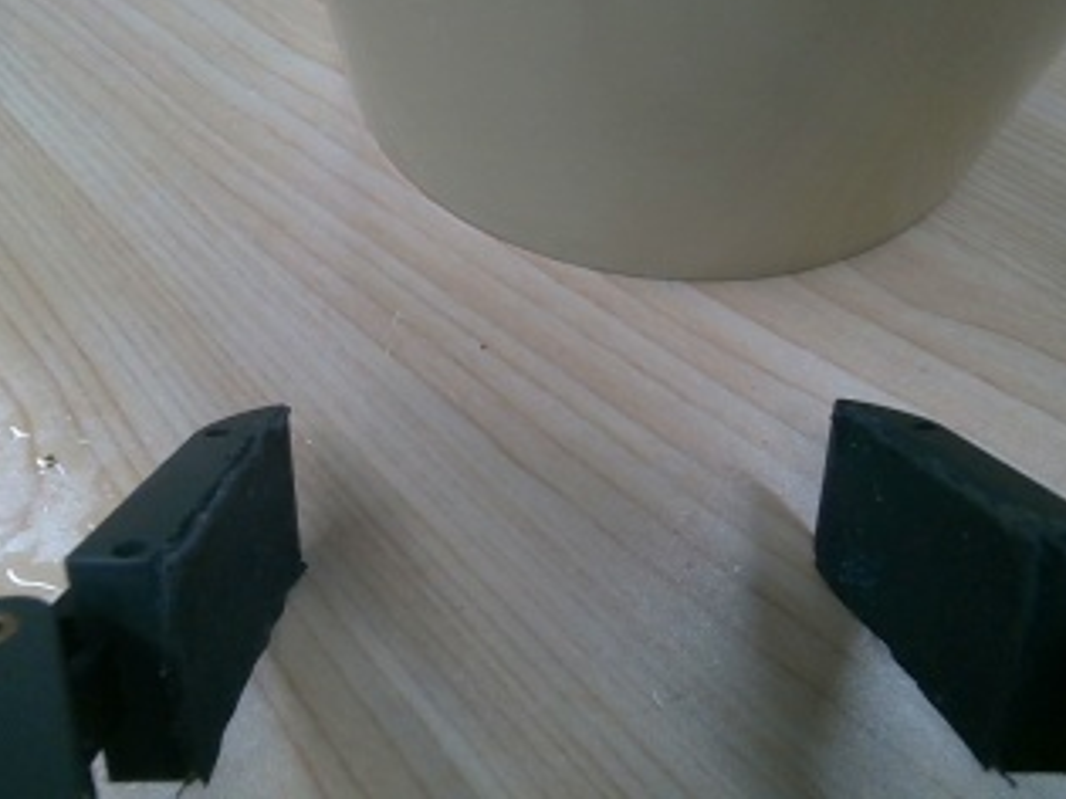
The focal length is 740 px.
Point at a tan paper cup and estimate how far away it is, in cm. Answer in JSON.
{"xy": [675, 130], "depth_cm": 10.1}
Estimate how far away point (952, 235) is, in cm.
13.3
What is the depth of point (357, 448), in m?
0.113
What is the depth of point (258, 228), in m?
0.135
